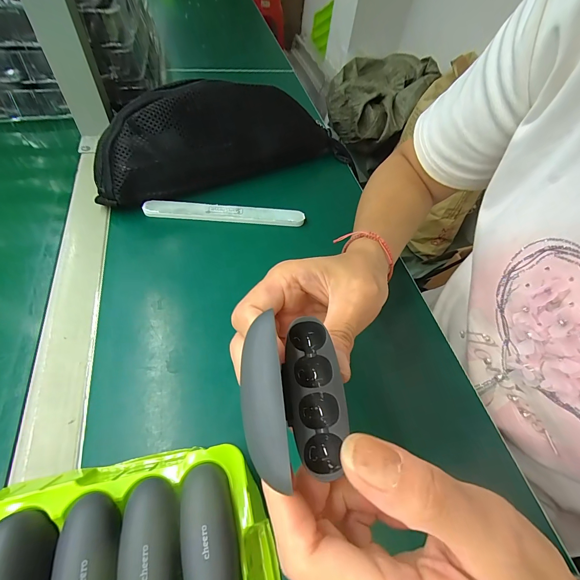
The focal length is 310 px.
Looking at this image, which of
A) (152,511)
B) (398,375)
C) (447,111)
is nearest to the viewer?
(152,511)

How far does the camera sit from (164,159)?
323 millimetres

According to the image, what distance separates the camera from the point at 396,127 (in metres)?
1.090

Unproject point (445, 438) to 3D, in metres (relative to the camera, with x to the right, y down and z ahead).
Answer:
(0.148, 0.141, 0.294)

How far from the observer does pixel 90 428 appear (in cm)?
21.6

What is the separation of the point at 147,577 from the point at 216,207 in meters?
0.301

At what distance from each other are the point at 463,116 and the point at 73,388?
369mm

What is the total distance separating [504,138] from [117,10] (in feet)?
1.484

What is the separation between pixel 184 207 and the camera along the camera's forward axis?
13.44 inches

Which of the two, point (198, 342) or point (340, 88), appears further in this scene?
point (340, 88)

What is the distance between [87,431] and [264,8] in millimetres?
2214

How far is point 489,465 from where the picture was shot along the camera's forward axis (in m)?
0.273

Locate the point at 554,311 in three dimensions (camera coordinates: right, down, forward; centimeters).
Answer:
(17.6, 1.4, 20.6)

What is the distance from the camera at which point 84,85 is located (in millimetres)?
356

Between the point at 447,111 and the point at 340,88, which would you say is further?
the point at 340,88

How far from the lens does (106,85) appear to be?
41.3cm

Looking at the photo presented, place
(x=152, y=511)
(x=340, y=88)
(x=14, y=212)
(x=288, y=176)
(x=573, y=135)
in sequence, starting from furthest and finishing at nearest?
(x=340, y=88)
(x=14, y=212)
(x=288, y=176)
(x=573, y=135)
(x=152, y=511)

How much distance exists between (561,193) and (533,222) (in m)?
0.023

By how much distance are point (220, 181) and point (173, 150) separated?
0.062 meters

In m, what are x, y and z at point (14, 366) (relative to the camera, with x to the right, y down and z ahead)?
(-0.214, 0.060, 0.240)

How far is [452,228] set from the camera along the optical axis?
3.324 ft

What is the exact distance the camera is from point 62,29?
31.4cm

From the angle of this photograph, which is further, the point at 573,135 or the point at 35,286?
the point at 35,286
